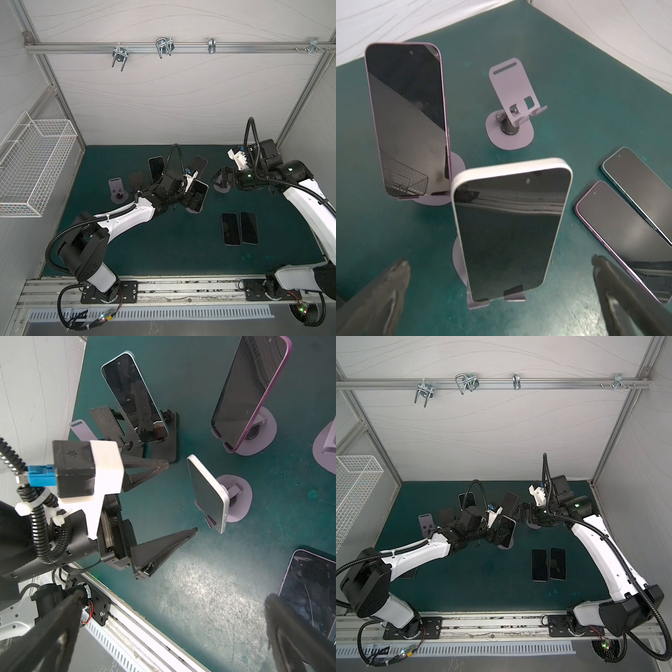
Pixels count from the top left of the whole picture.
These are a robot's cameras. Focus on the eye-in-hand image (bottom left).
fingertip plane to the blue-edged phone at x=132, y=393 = 12 inches
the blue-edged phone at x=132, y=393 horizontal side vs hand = left
